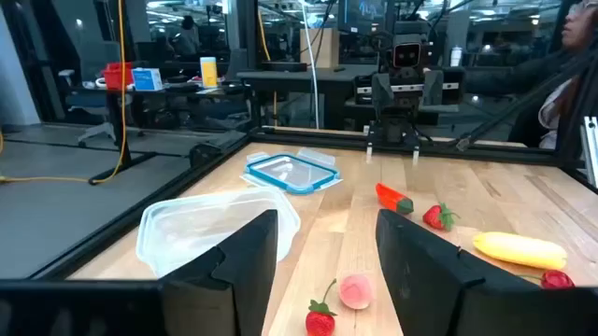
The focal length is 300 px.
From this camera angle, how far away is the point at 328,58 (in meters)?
1.284

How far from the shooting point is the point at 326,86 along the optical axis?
3.408 ft

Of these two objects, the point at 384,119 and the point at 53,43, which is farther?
the point at 53,43

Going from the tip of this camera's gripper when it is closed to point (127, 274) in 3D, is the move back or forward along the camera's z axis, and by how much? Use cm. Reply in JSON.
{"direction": "forward", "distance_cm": 22.8}

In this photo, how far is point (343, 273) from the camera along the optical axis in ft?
1.128

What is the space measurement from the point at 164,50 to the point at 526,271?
407.0 centimetres

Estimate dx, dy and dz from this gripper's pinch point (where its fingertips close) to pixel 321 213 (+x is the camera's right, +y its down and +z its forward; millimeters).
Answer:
(21, 46, 360)

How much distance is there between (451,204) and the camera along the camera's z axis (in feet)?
1.623

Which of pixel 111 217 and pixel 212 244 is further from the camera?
pixel 111 217

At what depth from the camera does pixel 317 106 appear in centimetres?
107.7

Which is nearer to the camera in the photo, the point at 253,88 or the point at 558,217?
the point at 558,217

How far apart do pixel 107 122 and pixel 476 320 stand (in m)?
4.411

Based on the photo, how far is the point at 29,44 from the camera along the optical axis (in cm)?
372.9

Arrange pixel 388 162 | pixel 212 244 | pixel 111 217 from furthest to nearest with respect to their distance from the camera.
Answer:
pixel 111 217
pixel 388 162
pixel 212 244

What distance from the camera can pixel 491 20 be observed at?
2.971 metres

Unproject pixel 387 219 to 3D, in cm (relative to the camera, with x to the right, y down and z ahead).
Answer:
(2.7, 1.5, 9.6)

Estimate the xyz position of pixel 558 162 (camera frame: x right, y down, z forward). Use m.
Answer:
(0.558, -0.018, 0.652)

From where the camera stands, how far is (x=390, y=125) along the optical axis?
28.04 inches

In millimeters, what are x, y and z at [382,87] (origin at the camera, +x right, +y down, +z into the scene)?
(138, -144, 516)

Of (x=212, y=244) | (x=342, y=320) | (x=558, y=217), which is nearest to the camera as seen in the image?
(x=342, y=320)

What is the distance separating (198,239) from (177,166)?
267.4 cm

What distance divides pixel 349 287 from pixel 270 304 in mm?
81

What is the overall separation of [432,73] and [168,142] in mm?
3544

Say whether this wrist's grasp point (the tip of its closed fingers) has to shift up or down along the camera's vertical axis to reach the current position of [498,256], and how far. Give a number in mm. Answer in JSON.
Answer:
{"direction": "down", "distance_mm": 82}

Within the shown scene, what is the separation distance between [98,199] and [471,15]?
146.59 inches

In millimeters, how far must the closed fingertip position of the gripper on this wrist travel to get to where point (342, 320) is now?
214

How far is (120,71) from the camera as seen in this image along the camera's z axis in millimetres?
2174
